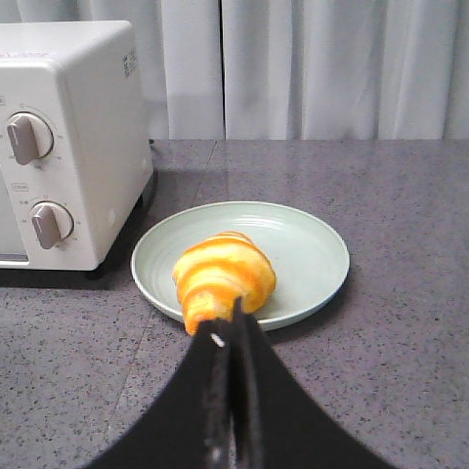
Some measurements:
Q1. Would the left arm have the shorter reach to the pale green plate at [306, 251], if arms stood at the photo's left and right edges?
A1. no

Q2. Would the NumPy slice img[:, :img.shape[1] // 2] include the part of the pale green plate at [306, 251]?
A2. no

